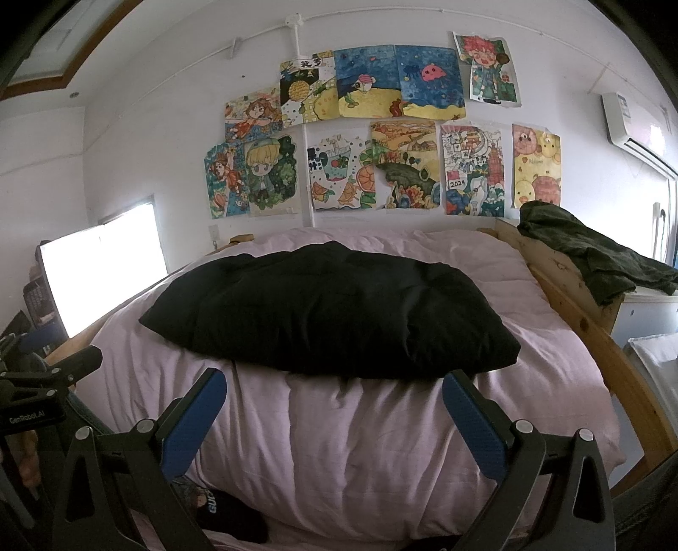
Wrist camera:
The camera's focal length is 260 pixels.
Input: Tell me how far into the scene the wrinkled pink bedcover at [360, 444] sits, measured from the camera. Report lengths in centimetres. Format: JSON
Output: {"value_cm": 25.1}
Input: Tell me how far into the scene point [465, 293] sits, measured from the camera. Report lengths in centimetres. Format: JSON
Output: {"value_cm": 31.2}
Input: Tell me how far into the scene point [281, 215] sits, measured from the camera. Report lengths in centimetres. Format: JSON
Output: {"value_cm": 108.6}
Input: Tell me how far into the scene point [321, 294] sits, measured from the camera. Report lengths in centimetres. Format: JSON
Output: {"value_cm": 30.6}
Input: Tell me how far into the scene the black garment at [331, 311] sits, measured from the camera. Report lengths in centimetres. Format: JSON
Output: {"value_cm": 28.4}
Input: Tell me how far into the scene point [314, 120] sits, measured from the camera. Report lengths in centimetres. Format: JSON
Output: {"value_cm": 86.5}
